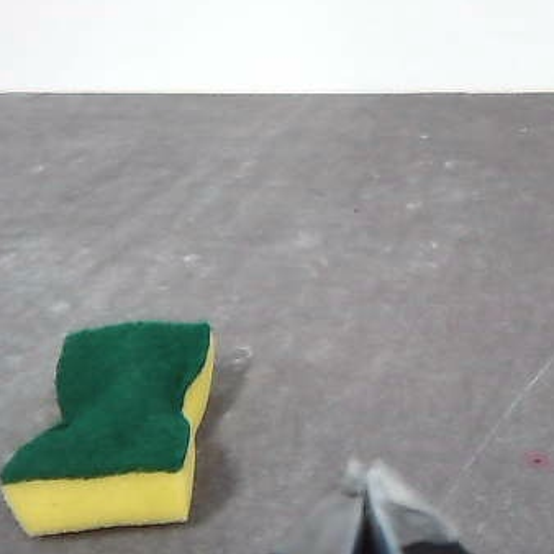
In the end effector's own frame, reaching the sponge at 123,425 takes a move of 3.7 inches left, 2.4 inches down and 5.6 inches forward.
